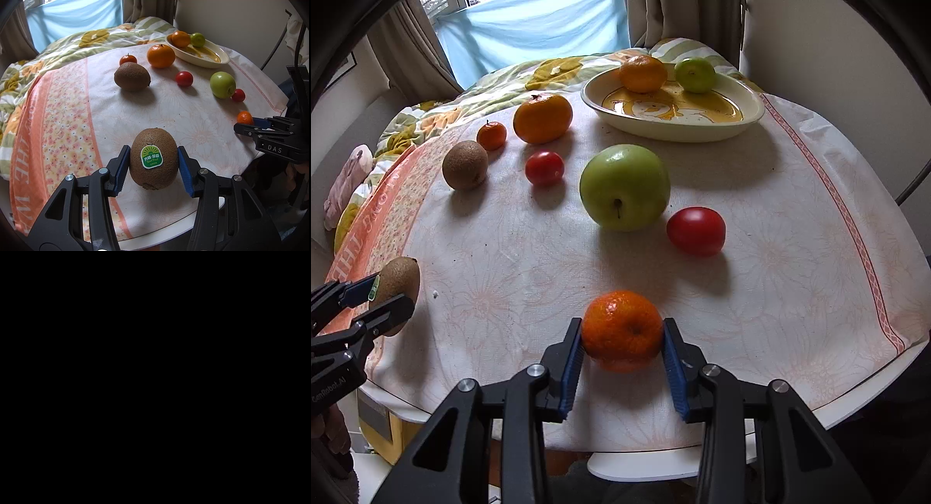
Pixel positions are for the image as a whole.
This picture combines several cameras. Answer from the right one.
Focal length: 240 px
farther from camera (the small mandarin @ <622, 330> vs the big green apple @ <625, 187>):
the big green apple
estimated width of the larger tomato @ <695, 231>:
4 cm
